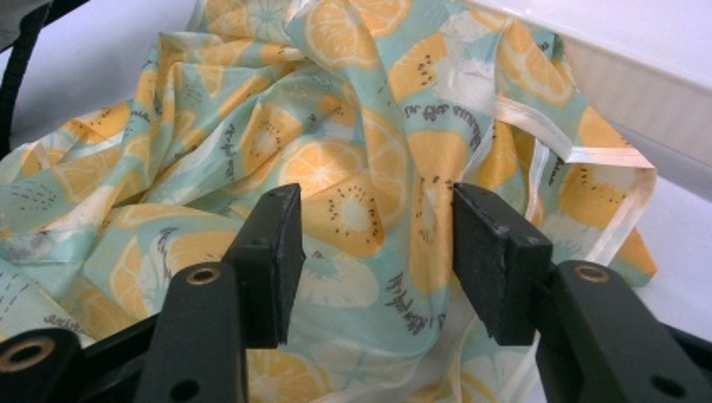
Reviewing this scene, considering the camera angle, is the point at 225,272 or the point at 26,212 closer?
the point at 225,272

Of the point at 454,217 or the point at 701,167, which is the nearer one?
the point at 454,217

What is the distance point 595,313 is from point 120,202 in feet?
0.593

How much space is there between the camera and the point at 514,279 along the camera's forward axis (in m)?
0.071

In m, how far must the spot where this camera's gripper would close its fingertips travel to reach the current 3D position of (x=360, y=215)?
0.030

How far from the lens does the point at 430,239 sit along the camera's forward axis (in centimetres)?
9.6

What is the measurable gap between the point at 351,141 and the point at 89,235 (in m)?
0.123

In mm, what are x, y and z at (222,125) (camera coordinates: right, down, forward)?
(-68, -39, 188)

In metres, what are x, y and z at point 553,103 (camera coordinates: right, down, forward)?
(0.068, -0.034, 0.125)

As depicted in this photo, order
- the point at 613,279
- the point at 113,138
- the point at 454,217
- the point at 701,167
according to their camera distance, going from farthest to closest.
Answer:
the point at 113,138
the point at 701,167
the point at 454,217
the point at 613,279

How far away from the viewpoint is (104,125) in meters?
0.229

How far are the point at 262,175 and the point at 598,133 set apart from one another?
0.149 meters

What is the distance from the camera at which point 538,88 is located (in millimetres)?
125

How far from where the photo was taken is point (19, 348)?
5.4 centimetres

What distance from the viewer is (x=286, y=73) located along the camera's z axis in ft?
0.727

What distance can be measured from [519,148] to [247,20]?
0.616 ft

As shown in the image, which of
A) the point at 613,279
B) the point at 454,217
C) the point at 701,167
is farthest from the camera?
the point at 701,167

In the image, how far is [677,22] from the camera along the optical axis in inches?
7.40

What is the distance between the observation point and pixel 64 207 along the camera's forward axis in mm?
162

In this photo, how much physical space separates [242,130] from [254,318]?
13.3cm

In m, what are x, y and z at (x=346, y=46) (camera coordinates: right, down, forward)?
(-0.004, -0.064, 0.151)

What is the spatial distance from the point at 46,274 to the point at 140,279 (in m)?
0.059

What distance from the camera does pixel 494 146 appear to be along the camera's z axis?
12.0 centimetres

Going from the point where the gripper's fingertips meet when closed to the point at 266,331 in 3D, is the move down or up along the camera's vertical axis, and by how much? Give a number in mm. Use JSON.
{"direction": "down", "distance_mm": 20}

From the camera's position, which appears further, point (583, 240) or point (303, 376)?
point (583, 240)

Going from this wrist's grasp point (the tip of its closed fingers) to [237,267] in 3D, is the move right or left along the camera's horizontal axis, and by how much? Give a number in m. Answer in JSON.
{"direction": "left", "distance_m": 0.032}

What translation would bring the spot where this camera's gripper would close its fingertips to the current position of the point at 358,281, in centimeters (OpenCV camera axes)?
(-0.8, 1.8, 0.0)
